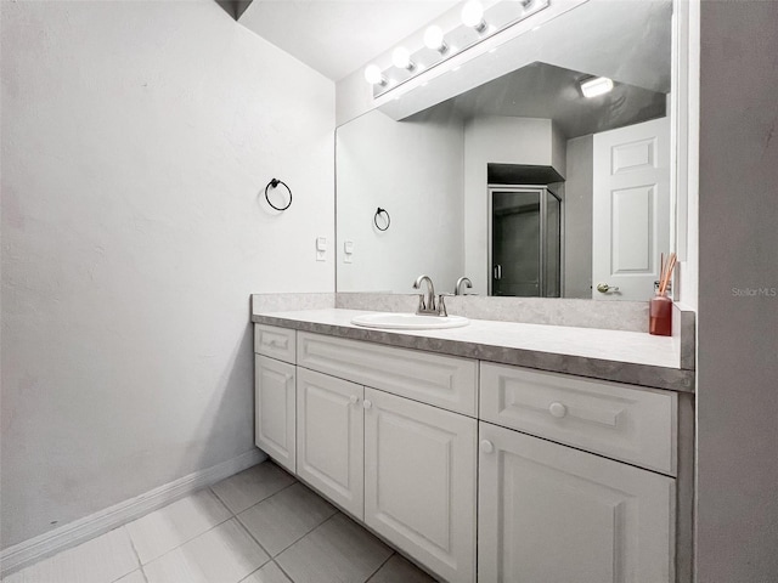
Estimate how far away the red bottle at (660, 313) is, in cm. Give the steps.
Opposite edges: (661, 295), (659, 336)
Actual span: about 12.5 cm
Span in pixels = sqrt((661 - 659)^2 + (336 - 295)^2) = 41 px
Focal length: about 330 px
Distance = focal length * actual span / span in pixels = 330 * 12.5 / 41 = 100.6 cm
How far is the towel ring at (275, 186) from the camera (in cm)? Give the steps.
Opposite edges: (277, 178), (277, 212)
Actual span: about 17.6 cm
Span in pixels = 212 - 178 = 34 px
Distance = focal length * actual span / span in pixels = 330 * 17.6 / 34 = 170.8 cm
